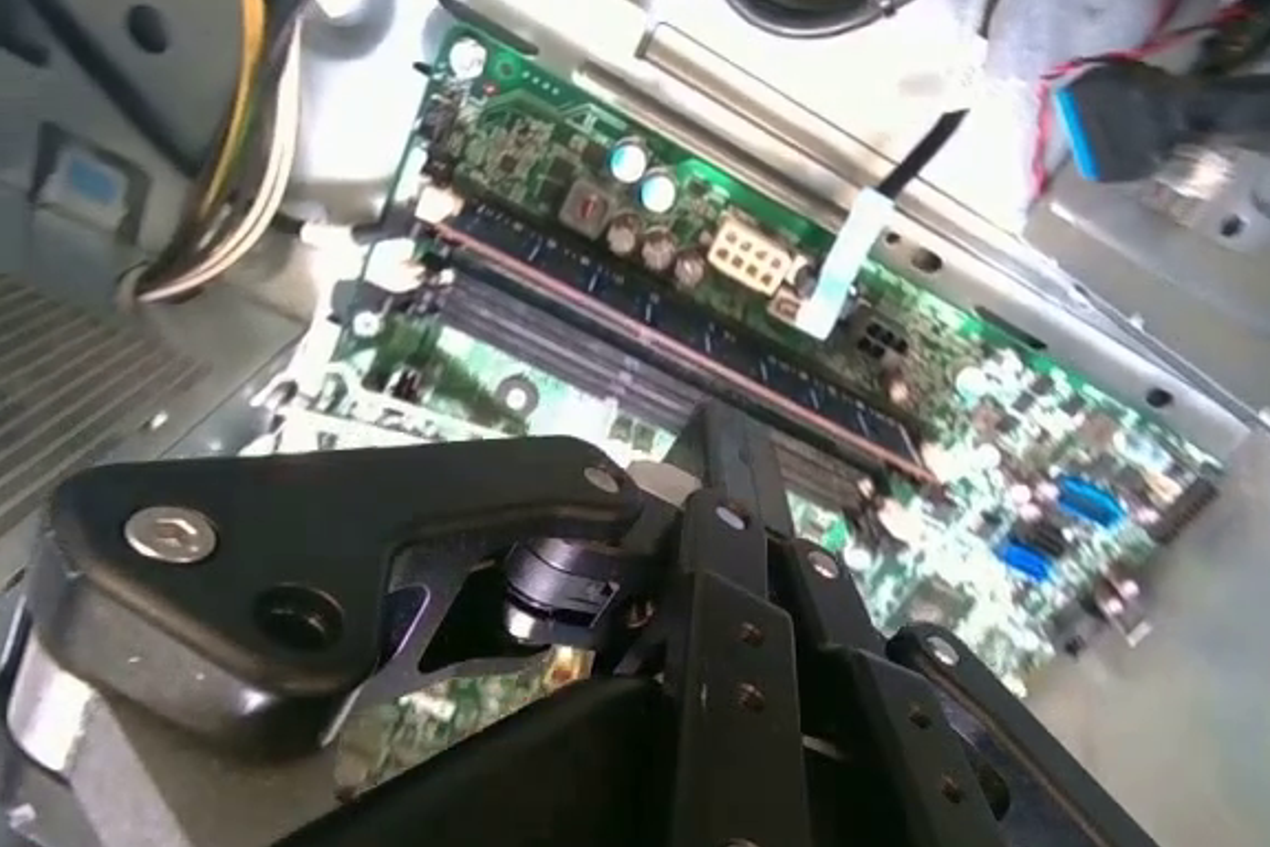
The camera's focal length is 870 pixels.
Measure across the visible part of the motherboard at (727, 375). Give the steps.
Physical span: about 23.5 cm
Opposite edges: (404, 245), (1157, 549)
Apparent span = sqrt((1157 - 404)^2 + (549 - 245)^2) = 812 px
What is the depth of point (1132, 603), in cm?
26.9
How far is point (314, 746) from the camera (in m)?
0.068
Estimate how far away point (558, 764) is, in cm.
7.4
